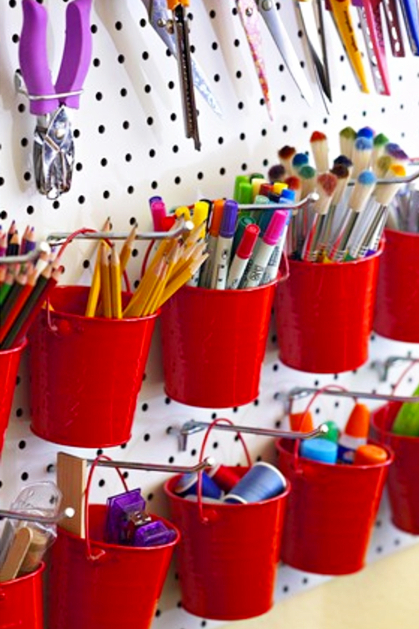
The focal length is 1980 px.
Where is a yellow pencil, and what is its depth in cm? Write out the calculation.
Pixel: (95, 285)
Endpoints: (90, 316), (102, 240)
Size in the image = √((102 - 90)² + (316 - 240)²) = 77 px
Physical size ≈ 5.6 cm
Depth = focal length · physical size / size in the image = 1980 · 5.6 / 77 = 144.0 cm
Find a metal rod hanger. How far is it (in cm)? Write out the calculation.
Pixel: (248, 429)
Endpoints: (172, 430), (326, 432)
Size in the image = √((326 - 172)² + (432 - 430)²) = 154 px
Physical size ≈ 12.7 cm
Depth = focal length · physical size / size in the image = 1980 · 12.7 / 154 = 163.3 cm
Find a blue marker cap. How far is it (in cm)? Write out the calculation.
Pixel: (319, 450)
Endpoints: (299, 446), (336, 453)
Size in the image = √((336 - 299)² + (453 - 446)²) = 38 px
Physical size ≈ 3.2 cm
Depth = focal length · physical size / size in the image = 1980 · 3.2 / 38 = 166.7 cm
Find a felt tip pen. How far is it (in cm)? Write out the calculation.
Pixel: (224, 245)
Endpoints: (217, 288), (232, 200)
Size in the image = √((232 - 217)² + (288 - 200)²) = 89 px
Physical size ≈ 6.8 cm
Depth = focal length · physical size / size in the image = 1980 · 6.8 / 89 = 151.3 cm
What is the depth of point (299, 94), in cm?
166.4
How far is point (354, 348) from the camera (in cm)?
165.2
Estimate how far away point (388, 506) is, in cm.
186.2
